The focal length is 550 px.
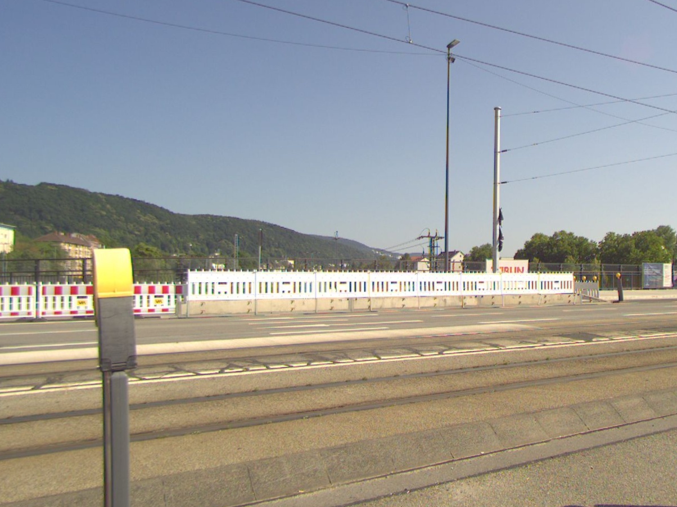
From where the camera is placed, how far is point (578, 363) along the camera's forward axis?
22.8ft

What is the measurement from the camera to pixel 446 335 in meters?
9.98

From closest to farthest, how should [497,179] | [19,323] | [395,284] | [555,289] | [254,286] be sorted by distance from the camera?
[19,323] → [254,286] → [395,284] → [555,289] → [497,179]

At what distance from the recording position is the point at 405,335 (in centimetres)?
1001

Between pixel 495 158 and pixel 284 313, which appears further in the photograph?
pixel 495 158

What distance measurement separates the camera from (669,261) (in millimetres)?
40667

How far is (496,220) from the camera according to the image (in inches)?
1110

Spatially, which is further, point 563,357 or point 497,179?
point 497,179

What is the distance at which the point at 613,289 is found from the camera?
3186cm

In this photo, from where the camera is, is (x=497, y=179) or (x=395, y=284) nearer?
(x=395, y=284)

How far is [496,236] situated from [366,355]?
867 inches

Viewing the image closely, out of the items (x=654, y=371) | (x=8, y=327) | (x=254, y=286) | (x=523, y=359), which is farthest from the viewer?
(x=254, y=286)

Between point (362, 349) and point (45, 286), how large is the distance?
12718 mm

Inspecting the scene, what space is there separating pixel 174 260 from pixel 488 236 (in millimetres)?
15426

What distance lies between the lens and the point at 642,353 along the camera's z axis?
773cm

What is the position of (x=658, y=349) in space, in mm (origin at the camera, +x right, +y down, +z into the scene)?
(4869, 1409, 7885)

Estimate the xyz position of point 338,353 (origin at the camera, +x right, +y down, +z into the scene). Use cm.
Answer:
(1, 140, 806)

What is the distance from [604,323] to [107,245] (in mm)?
12314

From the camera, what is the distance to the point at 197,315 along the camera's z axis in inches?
693

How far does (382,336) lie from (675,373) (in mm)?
4955

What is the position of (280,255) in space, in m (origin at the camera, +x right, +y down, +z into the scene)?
(-2.83, 0.08, 28.40)

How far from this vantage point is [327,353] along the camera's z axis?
801 centimetres

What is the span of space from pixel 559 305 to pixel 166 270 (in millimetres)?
17383
